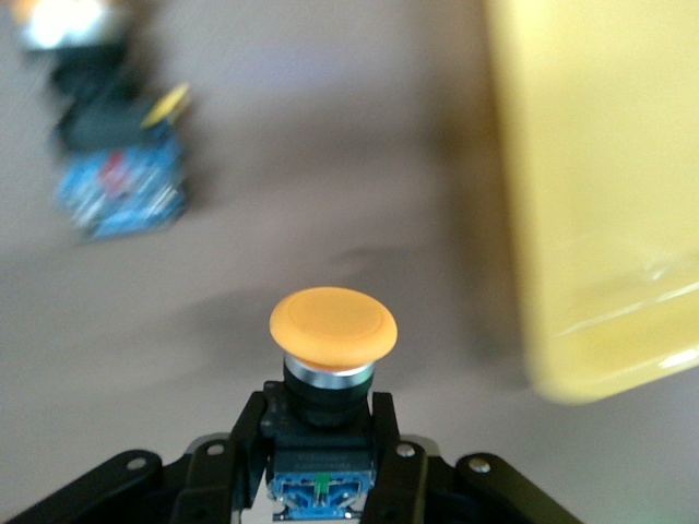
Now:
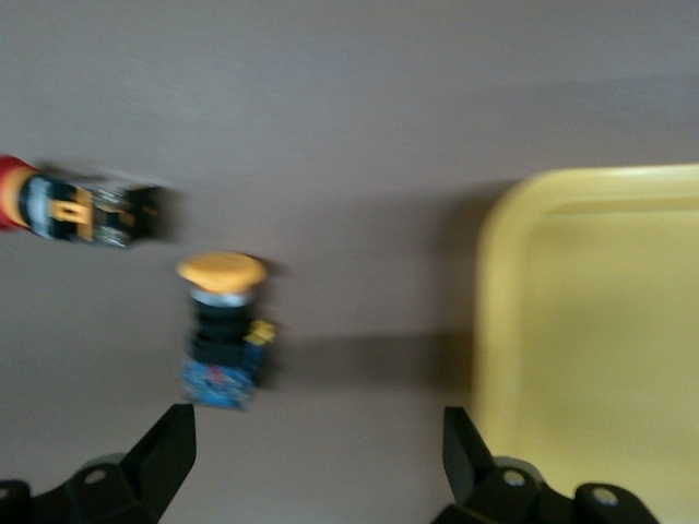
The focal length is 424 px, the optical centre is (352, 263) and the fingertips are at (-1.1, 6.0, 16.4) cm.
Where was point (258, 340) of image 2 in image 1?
[167, 115]
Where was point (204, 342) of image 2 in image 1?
[77, 118]
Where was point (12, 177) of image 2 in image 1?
out of view
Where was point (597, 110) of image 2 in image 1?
out of view
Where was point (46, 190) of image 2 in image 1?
out of view
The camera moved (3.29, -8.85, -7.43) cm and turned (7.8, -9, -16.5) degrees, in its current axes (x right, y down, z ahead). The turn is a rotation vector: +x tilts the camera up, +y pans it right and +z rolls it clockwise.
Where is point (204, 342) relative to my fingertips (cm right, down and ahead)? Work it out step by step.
Same point in image 1: (77, 118)
Lens distortion: small
Without the rotation = (77, 118) rotated by (-7.8, 9, 16.5) degrees = (209, 133)
Disparity in y = 133 - 342 = -209 px
Pixels from centre = 133 - 263 = -130 px
Depth = (focal length * move down - pixels from centre * move ahead) / disparity = (424 * (-8.85) - (-130) * (-7.43)) / (-209) = (-3752.4 - 965.9) / (-209) = -4718.3 / (-209) = 22.6 cm
Right of the camera = (x - centre x) * depth / focal length = (204 - 352) * 22.6 / 424 = -7.9 cm
Down from the camera = (y - centre y) * depth / focal length = (342 - 263) * 22.6 / 424 = 4.2 cm
From the fingertips = (right, down, depth) - fingertips = (-7.9, 4.2, 22.6) - (-1.1, 6.0, 16.4) = (-6.8, -1.8, 6.2) cm
Is that point where the fingertips would close? no
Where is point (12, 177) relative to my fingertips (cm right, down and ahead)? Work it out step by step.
Same point in image 1: out of view, so can't triangulate
Estimated depth ~ 19.3 cm
Right of the camera ~ -15.7 cm
Down from the camera ~ -4.0 cm
From the fingertips = (right, down, depth) - fingertips = (-15.7, -4.0, 19.3) - (-1.1, 6.0, 16.4) = (-14.6, -10.0, 2.9) cm
Is that point where the fingertips would close? no
